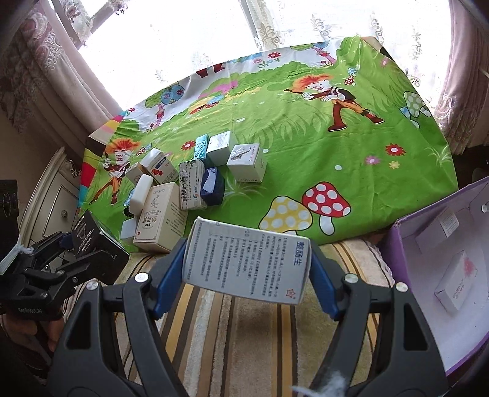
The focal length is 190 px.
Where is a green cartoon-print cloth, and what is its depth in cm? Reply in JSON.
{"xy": [357, 152], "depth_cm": 24.3}
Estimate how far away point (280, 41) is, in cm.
50.5
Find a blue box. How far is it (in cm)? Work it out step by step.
Position in the image: (213, 181)
Endpoints: (210, 205), (215, 167)
Apparent size = sqrt((215 - 210)**2 + (205 - 167)**2) = 38 px
Physical size ~ 5.7 cm
Depth = focal length * physical size / apparent size = 190 * 5.7 / 38 = 28.5 cm
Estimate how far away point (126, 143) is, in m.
0.523
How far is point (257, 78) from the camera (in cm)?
49.7
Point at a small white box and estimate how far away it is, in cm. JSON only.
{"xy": [247, 163], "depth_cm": 24.5}
